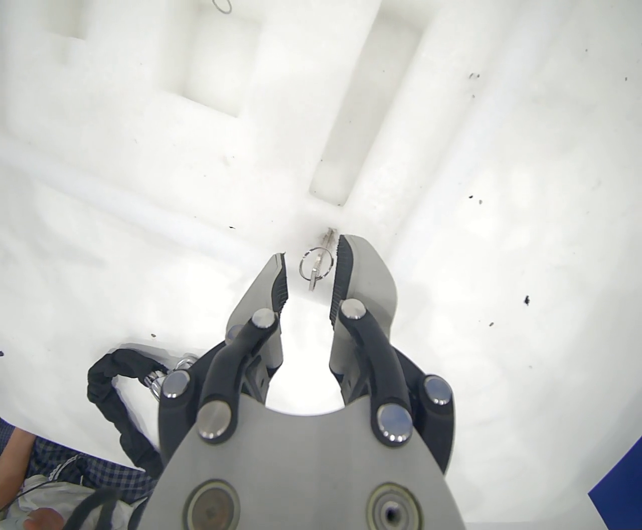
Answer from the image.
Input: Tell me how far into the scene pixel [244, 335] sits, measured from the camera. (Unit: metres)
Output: 0.081 m.
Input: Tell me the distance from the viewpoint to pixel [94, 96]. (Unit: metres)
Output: Approximately 0.147 m.
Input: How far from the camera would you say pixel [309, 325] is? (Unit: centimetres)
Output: The camera is 21.1 cm from pixel [309, 325].
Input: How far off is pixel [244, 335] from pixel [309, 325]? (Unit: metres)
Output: Around 0.136 m.
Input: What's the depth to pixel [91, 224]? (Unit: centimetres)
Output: 19.9 cm or so.
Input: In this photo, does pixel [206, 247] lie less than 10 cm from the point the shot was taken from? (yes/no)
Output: No.
